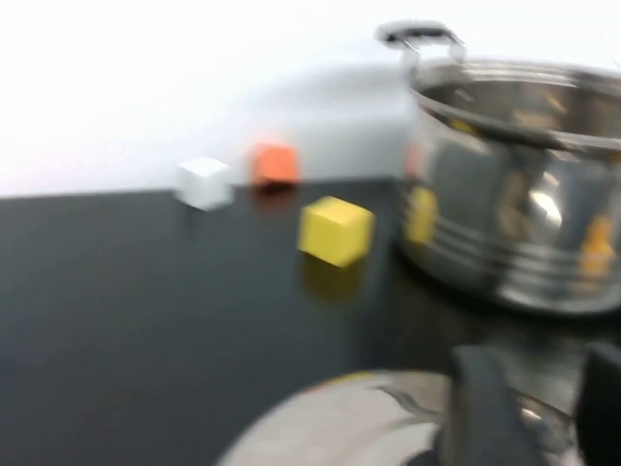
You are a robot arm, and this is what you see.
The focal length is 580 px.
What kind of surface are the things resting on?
A glossy black surface

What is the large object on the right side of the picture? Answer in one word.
Pot

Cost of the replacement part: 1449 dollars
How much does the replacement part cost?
The replacement part costs 1449 dollars.

The lid at column 359, row 427 and the spot at column 516, row 39: distance? Measure in metres. Round it.
0.47m

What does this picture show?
A slightly blurry view of a shiny metal pot, three small cubes in white, orange and yellow, and a round metallic object near the gripper.

Depth of the spot at column 548, row 391 from the viewer? Measure in metres. Round it.
0.33m

How much extra distance from the camera does the spot at column 426, row 360 have compared with the lid at column 359, row 427? Measure in metres. Round it.
0.06m

